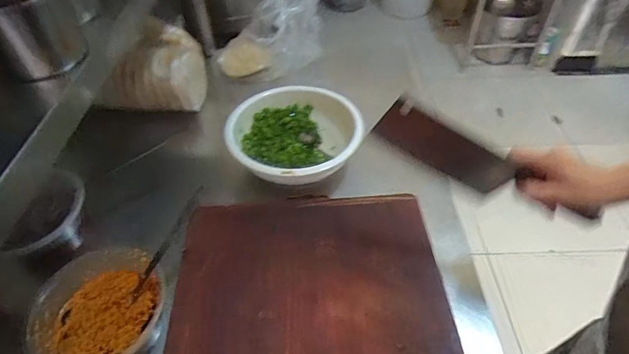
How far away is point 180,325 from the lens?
0.500m

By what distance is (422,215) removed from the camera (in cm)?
64.7

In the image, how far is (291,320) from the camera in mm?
525

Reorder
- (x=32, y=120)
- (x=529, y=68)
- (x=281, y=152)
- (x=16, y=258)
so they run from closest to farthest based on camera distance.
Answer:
1. (x=32, y=120)
2. (x=16, y=258)
3. (x=281, y=152)
4. (x=529, y=68)

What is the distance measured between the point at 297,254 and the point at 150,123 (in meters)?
0.443

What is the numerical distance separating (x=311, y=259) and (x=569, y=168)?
357 mm

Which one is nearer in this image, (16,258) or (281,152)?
(16,258)

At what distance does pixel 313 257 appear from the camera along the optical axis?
59.2cm

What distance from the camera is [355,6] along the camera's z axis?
2432 mm

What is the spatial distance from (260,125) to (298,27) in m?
0.281

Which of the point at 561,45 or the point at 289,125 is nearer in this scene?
the point at 289,125

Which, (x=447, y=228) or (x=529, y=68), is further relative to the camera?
(x=529, y=68)

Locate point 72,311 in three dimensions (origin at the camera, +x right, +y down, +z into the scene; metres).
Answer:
(-0.321, 0.178, 0.517)

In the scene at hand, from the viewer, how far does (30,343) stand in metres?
0.475

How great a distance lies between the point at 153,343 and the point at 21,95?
14.07 inches

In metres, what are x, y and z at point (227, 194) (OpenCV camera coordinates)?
(-0.198, 0.039, 0.891)

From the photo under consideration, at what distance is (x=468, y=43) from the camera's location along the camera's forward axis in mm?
2170

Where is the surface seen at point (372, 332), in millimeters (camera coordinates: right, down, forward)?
(76, 204, 512)

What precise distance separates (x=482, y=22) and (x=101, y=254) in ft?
7.180

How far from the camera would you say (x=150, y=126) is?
0.811m

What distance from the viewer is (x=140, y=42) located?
0.767 metres

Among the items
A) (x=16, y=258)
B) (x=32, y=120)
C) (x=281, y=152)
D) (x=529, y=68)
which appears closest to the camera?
(x=32, y=120)

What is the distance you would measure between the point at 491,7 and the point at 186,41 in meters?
1.885
